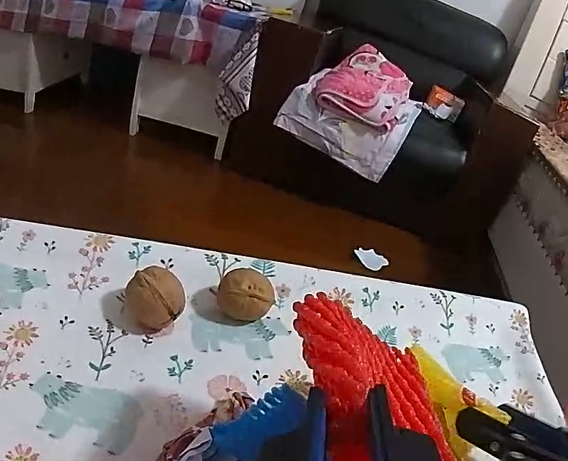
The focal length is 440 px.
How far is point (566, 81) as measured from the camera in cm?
152.5

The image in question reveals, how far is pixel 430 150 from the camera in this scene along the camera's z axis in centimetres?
131.0

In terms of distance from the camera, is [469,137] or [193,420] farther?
[469,137]

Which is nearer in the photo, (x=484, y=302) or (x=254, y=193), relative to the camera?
(x=484, y=302)

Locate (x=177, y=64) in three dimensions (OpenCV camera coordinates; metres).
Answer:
(-0.375, -0.571, 1.409)

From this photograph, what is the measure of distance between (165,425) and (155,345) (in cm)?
5.5

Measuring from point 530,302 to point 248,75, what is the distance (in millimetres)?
1056

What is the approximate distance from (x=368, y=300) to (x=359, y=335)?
7.28 inches

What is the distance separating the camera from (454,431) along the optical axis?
0.209 m

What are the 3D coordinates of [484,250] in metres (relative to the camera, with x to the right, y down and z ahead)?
(0.697, 0.059, 1.425)

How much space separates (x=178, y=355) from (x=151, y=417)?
46 mm

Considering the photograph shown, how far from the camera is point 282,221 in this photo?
1345mm

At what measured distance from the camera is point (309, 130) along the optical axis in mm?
1314

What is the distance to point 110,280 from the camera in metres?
0.282

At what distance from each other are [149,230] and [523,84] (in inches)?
63.18

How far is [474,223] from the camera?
1.396 meters

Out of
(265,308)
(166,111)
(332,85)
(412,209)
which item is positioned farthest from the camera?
(166,111)

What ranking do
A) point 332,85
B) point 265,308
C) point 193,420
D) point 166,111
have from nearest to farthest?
point 193,420 → point 265,308 → point 332,85 → point 166,111

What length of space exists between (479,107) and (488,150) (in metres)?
0.171

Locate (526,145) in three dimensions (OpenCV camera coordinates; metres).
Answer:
(0.758, -0.293, 1.236)

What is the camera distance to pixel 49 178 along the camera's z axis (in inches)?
49.89

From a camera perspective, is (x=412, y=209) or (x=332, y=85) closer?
(x=332, y=85)

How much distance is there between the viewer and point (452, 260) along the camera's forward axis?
139.0 centimetres
